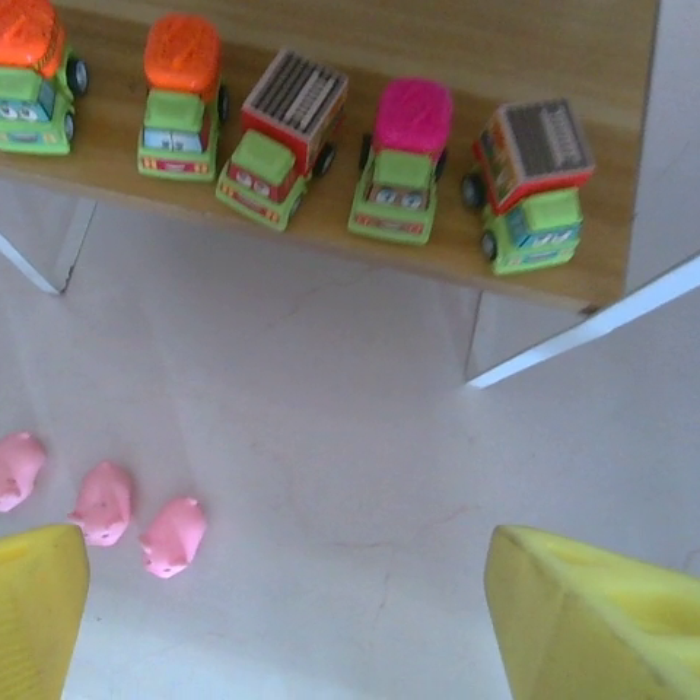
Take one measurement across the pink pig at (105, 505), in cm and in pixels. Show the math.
Real size ≈ 3.2 cm
Opposite edges: (78, 494), (130, 515)
Size in the image = √((130 − 78)² + (515 − 494)²) = 56 px
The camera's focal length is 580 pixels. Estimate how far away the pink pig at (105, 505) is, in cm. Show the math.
Distance from the camera = focal length × real size / size in the image = 580 × 3.2 / 56 = 33.1 cm
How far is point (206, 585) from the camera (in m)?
0.34
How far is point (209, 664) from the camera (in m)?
0.33
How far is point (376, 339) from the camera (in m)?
0.38
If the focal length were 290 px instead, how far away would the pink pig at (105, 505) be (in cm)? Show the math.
Distance from the camera = focal length × real size / size in the image = 290 × 3.2 / 56 = 16.6 cm
